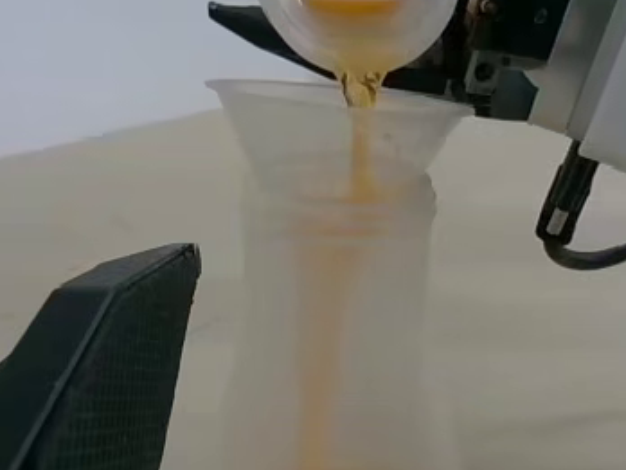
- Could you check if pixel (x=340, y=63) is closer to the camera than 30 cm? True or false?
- True
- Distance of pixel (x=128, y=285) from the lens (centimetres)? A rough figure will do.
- 8 cm
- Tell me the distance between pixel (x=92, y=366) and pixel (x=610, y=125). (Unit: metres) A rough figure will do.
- 0.14 m
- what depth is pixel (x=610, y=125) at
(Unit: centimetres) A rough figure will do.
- 17 cm
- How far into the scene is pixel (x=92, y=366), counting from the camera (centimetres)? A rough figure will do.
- 7 cm
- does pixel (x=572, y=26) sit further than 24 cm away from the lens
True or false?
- False
